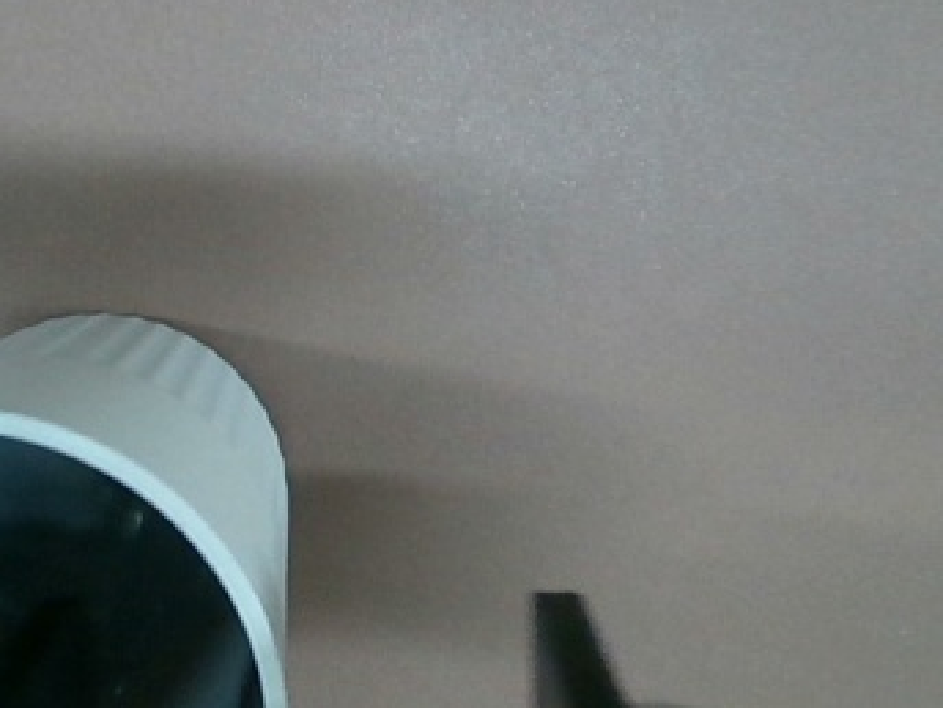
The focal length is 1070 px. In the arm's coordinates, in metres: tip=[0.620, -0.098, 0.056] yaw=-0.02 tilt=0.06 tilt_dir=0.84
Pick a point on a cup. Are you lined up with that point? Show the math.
Cup: at (113, 413)
Going straight down, the gripper lands at: (309, 637)
Gap right in the picture: about -0.027 m
Gap up in the picture: about 0.037 m
Picture right, in the arm's axes = (cos(yaw), sin(yaw)) = (cos(-0.02), sin(-0.02)) = (1.000, -0.020)
Picture up, in the arm's axes = (-sin(yaw), cos(yaw)) = (0.020, 1.000)
Move = gap right * picture right + gap up * picture up = -0.027 * (1.000, -0.020) + 0.037 * (0.020, 1.000) = (-0.026, 0.038) m
Target = tip + move = (0.620, -0.098) + (-0.026, 0.038) = (0.594, -0.060) m
Distance to move = sqrt((-0.026)^2 + 0.038^2) = 0.046 m
Lined up (within 0.02 m)? 0.046 >= 0.02, so no
